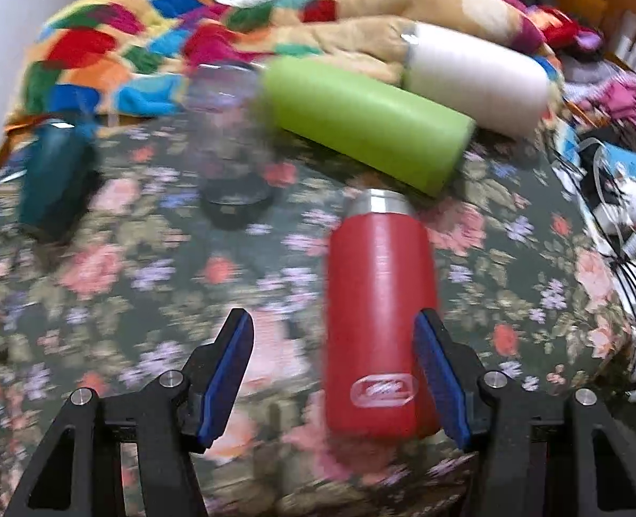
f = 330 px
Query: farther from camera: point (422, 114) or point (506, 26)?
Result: Point (506, 26), it's more distant.
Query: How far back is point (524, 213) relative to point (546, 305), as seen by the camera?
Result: My estimate is 3.6 cm.
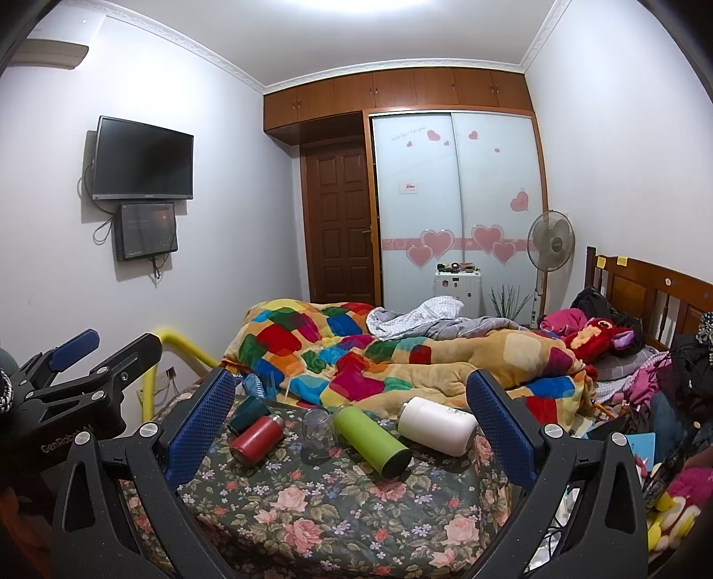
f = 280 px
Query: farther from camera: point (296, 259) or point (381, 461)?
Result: Point (296, 259), it's more distant.
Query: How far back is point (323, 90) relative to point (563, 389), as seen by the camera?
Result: My estimate is 148.3 cm.
